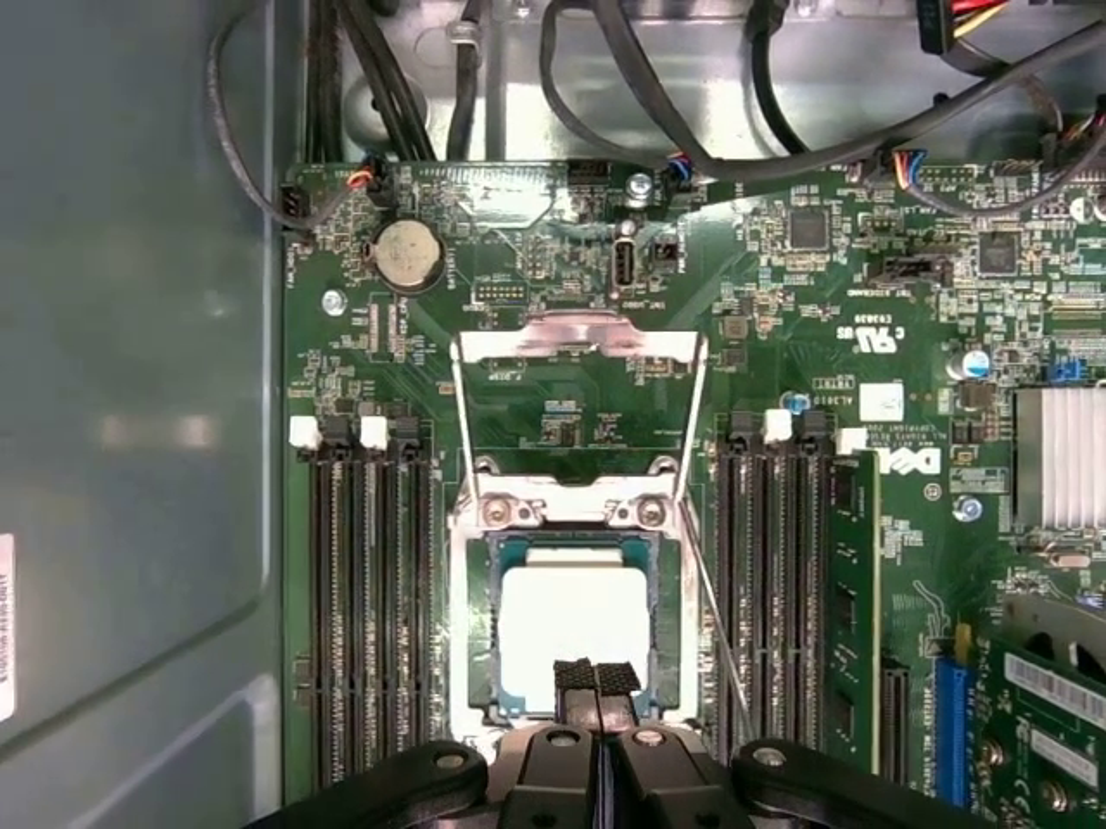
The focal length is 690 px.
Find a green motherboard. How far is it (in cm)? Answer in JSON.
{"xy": [597, 396], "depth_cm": 21.1}
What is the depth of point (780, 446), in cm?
20.1
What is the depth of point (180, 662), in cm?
16.0
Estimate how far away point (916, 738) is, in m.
0.208
